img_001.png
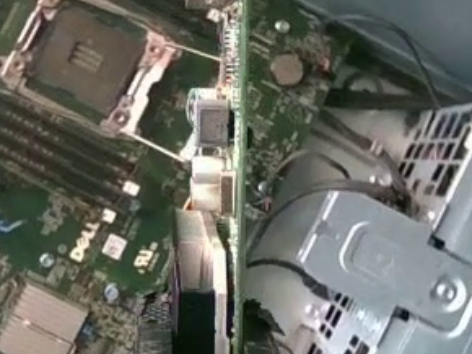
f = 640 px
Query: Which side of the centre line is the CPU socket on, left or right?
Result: left
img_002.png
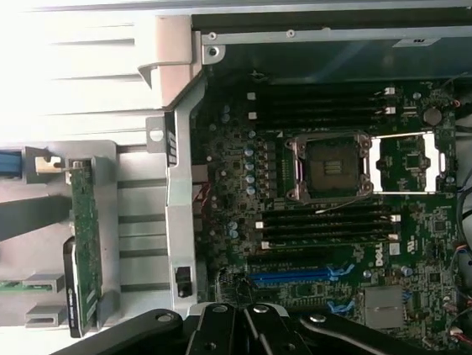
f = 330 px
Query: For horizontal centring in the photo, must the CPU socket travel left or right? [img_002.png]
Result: left
